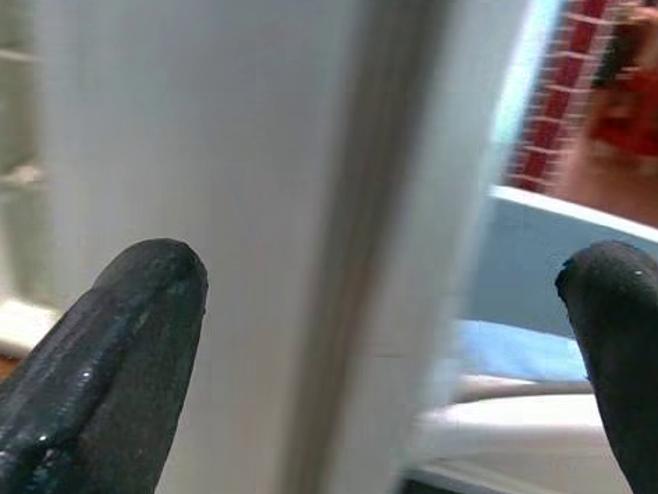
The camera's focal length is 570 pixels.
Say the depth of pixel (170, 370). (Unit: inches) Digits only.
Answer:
3.2
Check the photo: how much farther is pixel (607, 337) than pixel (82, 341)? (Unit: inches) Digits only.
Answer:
0.8
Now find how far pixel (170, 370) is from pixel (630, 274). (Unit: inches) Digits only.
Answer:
2.7
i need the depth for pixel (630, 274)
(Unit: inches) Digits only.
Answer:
3.3
